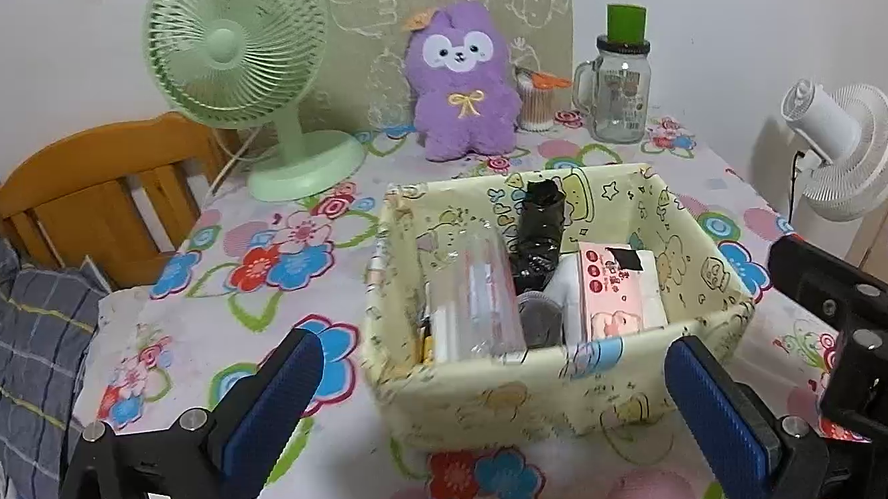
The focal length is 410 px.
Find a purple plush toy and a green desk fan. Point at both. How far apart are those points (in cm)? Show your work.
Purple plush toy: pixel (462, 82), depth ≈ 48.8 cm
Green desk fan: pixel (240, 49), depth ≈ 31.7 cm
Difference across the image ≈ 20.4 cm
Depth difference = 48.8 - 31.7 = 17.1 cm
Distance = √(difference across the image² + depth difference²) = √(20.4² + 17.1²) = 26.6 cm
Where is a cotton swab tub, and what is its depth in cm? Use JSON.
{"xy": [536, 102], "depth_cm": 55.5}
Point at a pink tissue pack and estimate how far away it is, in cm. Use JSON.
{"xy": [615, 297], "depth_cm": 24.1}
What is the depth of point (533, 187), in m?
0.267
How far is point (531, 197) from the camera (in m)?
0.264
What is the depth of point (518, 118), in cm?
58.9
